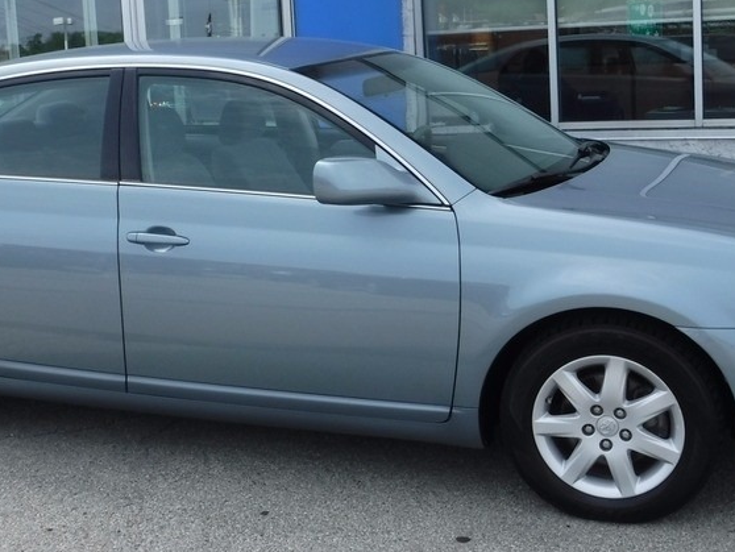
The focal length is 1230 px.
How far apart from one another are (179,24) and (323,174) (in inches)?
208

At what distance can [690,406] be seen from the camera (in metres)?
3.82

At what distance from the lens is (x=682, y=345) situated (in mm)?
3854

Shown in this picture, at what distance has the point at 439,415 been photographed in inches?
163

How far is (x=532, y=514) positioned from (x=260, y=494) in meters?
0.96

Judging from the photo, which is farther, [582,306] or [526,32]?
[526,32]

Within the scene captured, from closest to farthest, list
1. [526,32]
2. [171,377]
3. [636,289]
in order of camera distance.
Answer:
1. [636,289]
2. [171,377]
3. [526,32]

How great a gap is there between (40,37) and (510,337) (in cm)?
588

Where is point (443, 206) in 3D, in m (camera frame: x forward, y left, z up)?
(4.06, -0.25, 0.23)

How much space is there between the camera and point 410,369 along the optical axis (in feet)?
13.5

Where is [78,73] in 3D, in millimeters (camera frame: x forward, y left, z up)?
(4735, 1131, 792)

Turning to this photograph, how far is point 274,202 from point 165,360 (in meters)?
0.72

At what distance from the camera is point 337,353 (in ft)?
13.7

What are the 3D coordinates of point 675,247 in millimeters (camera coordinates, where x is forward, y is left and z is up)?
(3839, -951, 92)

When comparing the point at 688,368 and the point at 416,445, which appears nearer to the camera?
the point at 688,368

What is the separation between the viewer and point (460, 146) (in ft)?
14.4

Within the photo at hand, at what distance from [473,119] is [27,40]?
16.5 ft

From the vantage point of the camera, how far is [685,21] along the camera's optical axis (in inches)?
368

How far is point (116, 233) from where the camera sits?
14.6 feet

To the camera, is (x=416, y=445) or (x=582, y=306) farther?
(x=416, y=445)

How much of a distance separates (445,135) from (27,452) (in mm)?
2115

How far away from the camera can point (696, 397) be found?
12.5 feet

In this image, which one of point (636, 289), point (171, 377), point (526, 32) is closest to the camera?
point (636, 289)
